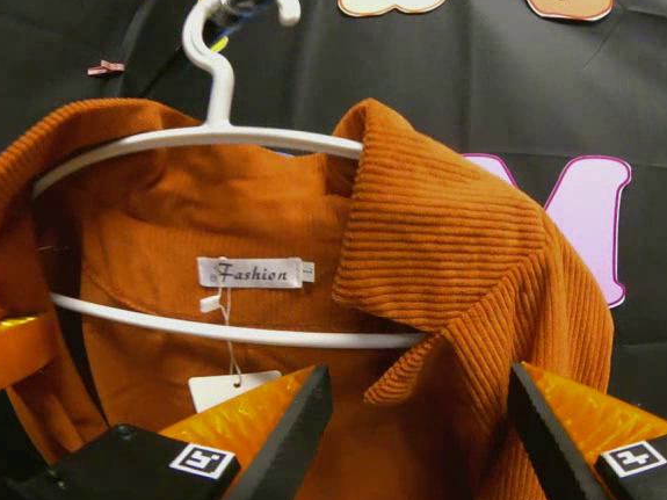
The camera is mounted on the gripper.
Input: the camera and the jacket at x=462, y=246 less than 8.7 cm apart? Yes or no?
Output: no
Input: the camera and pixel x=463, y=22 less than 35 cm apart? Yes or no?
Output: no
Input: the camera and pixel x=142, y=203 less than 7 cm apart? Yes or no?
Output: no
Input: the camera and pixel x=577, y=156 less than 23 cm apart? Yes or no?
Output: no
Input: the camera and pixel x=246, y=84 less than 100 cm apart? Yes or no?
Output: yes
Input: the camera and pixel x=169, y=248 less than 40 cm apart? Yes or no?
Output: yes
